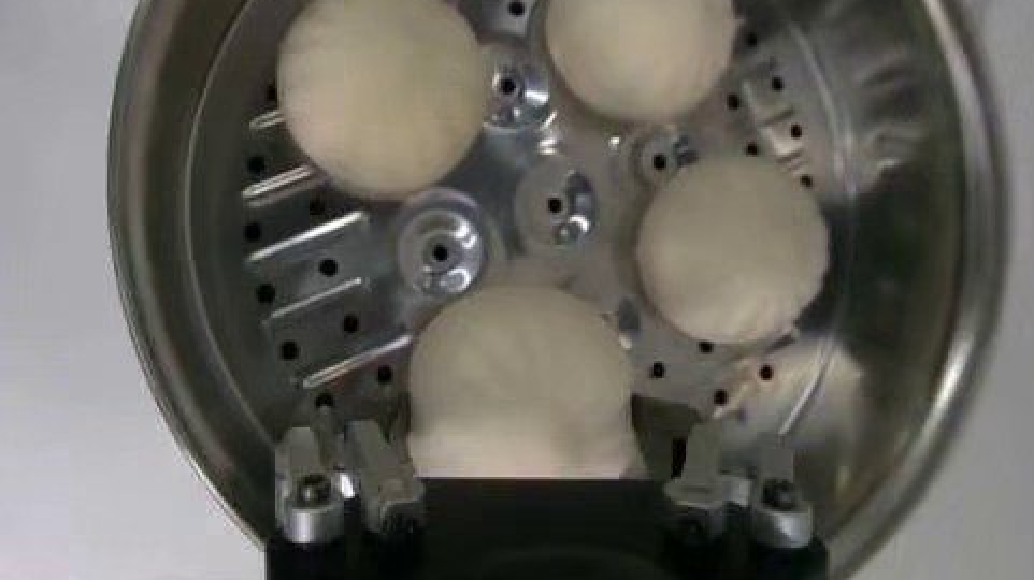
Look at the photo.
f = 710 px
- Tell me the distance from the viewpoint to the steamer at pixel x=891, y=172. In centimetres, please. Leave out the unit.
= 28.1
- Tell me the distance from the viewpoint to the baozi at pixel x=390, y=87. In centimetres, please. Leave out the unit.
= 22.9
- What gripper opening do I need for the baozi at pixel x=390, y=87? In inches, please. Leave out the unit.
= 2.9
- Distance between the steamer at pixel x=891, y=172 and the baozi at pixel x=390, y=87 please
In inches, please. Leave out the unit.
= 7.9
